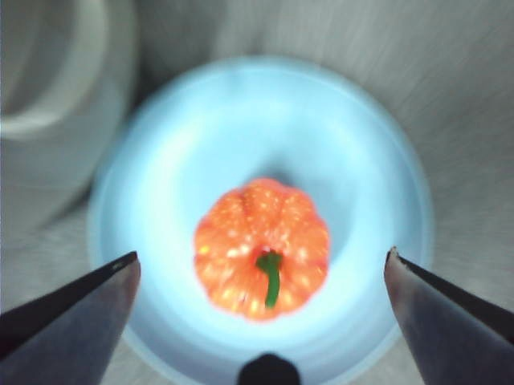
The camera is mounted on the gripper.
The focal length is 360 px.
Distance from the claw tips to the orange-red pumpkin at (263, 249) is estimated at forty-eight millimetres.
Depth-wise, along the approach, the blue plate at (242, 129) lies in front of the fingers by one hundred twenty-two millimetres.
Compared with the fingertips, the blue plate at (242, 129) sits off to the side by fourteen millimetres to the left.
